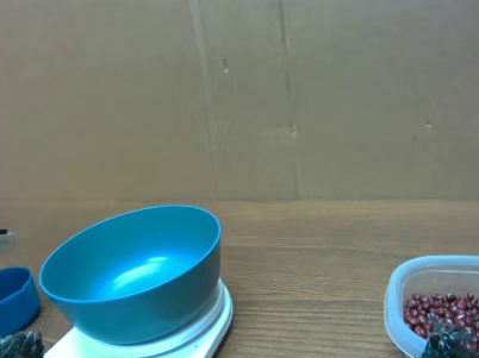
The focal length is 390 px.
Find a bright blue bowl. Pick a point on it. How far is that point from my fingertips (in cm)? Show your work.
Where the fingertips would meet: pixel (234, 354), depth: about 9.5 cm
Bright blue bowl: pixel (128, 277), depth: about 42.0 cm
Forward = object depth - fingertip depth = 42.0 - 9.5 = 32.5 cm
Right of the fingertips: about -11.6 cm
Down from the fingertips: about 3.6 cm
Total distance = sqrt(forward^2 + right^2 + down^2) = sqrt(32.5^2 + (-11.6)^2 + 3.6^2) = 34.7 cm
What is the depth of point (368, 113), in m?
0.557
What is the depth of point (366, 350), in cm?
33.2
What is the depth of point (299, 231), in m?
0.550
